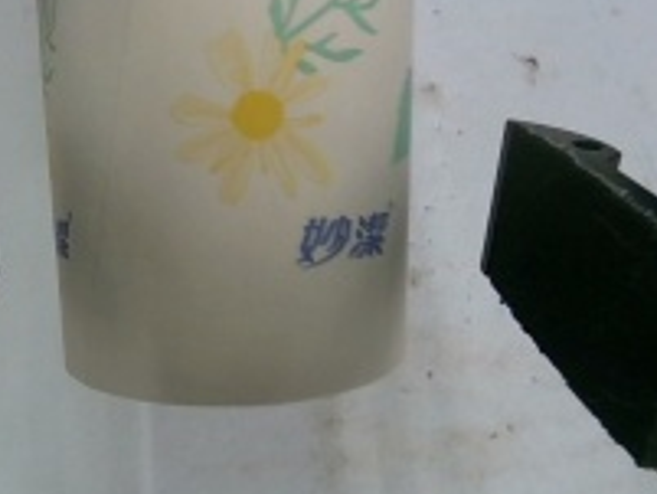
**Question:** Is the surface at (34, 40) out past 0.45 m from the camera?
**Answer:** No

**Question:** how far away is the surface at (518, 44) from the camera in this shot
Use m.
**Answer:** It's about 0.308 m away.

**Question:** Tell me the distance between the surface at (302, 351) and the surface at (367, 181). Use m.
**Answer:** Best guess: 0.022 m.

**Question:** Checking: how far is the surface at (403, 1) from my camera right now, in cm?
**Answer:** It's 8.6 cm away.

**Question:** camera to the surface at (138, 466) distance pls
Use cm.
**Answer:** About 20.1 cm.

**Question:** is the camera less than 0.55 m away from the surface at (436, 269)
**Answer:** Yes

